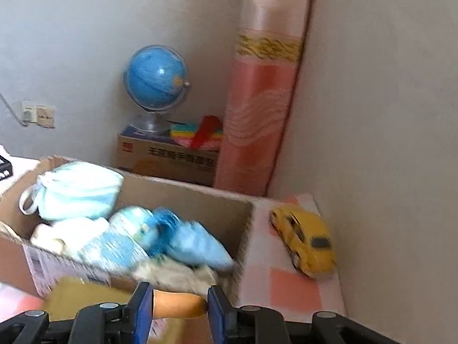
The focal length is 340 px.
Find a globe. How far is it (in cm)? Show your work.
Position in the image: (155, 76)
Opposite edges: (128, 93), (189, 83)
Apparent size = √((189 - 128)² + (93 - 83)²) = 62 px
Physical size ≈ 19.7 cm
Distance = focal length · physical size / apparent size = 340 · 19.7 / 62 = 108.0 cm
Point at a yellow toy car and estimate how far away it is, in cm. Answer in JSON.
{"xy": [303, 232], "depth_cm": 36.3}
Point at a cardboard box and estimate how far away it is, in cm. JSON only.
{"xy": [17, 263], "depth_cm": 26.3}
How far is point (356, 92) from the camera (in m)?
0.387
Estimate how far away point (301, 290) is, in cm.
33.7
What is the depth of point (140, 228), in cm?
32.0
